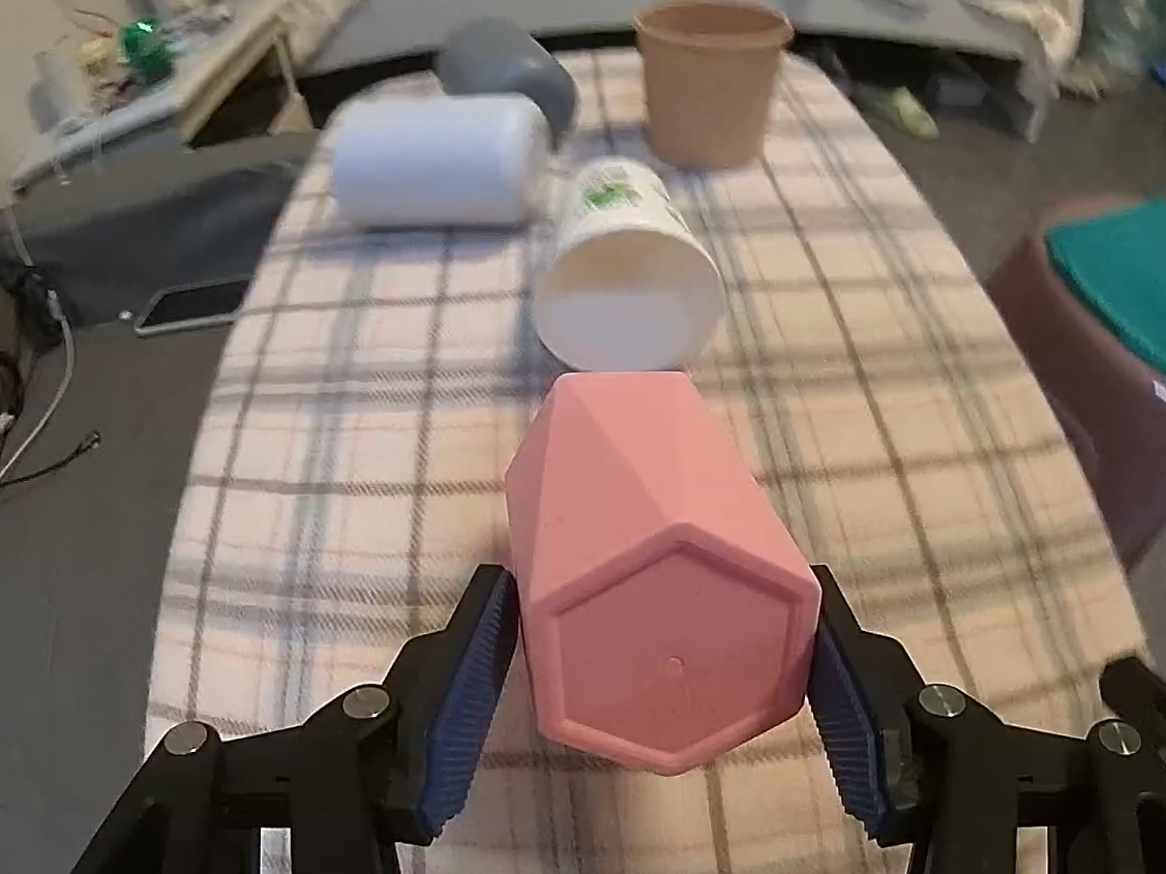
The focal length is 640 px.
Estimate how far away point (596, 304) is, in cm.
23.7
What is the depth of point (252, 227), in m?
0.56
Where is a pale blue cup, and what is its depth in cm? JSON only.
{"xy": [438, 161], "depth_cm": 27.9}
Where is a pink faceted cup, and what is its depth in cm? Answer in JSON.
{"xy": [655, 591], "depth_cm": 9.3}
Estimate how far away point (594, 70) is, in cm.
45.0
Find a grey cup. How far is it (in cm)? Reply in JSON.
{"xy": [510, 68], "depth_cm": 32.4}
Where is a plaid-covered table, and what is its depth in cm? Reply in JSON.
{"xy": [779, 353], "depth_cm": 27.5}
